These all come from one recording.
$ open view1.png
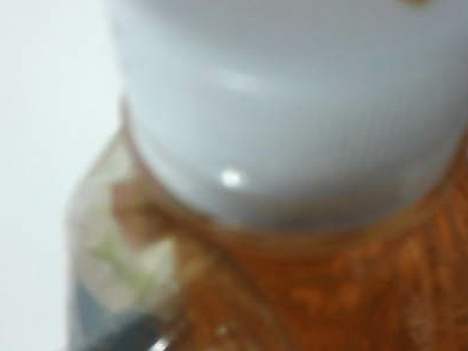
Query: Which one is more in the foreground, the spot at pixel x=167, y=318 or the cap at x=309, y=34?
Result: spot at pixel x=167, y=318
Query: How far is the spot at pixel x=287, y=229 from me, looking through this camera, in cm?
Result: 28.4
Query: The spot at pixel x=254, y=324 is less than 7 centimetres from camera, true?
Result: No
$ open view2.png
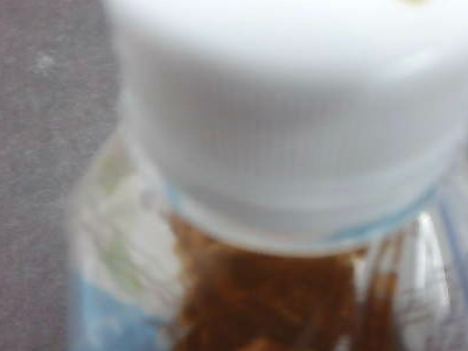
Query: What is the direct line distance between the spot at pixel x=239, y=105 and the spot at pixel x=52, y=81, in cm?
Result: 13.7
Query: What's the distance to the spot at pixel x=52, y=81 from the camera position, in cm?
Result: 33.4
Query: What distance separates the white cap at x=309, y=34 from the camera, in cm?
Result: 25.4
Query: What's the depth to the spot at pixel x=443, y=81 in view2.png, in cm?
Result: 30.2
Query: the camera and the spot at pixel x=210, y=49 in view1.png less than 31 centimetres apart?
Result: Yes
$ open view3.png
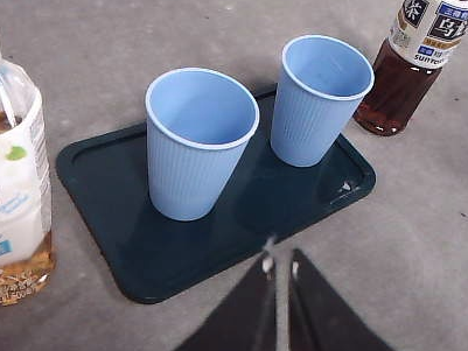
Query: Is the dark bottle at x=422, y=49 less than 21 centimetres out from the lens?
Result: No
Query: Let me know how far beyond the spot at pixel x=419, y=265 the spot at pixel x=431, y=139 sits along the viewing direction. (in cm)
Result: 11.2
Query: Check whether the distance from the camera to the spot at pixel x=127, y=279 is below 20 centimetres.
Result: No
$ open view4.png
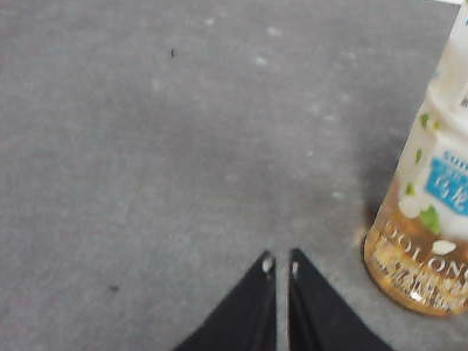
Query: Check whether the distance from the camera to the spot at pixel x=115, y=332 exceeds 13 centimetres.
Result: Yes
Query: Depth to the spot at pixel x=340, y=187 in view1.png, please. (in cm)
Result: 32.5
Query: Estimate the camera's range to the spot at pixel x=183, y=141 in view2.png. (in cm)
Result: 27.8
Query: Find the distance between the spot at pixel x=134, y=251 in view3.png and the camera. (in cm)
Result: 42.6
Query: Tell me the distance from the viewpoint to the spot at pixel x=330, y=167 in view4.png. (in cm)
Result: 35.7
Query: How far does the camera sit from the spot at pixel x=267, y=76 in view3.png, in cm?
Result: 59.6
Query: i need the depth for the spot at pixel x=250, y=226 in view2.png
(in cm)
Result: 25.4
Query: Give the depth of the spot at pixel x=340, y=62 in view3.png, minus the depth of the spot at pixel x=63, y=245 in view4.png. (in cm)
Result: 20.1
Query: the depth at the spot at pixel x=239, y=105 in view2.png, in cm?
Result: 26.0
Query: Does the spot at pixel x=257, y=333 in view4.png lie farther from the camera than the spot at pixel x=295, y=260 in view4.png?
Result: No
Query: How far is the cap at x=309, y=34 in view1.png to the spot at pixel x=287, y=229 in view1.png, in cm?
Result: 10.4
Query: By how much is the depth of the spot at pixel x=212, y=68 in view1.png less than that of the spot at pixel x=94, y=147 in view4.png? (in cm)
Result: 10.2
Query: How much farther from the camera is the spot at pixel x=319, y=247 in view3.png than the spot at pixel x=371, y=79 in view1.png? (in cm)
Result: 20.0
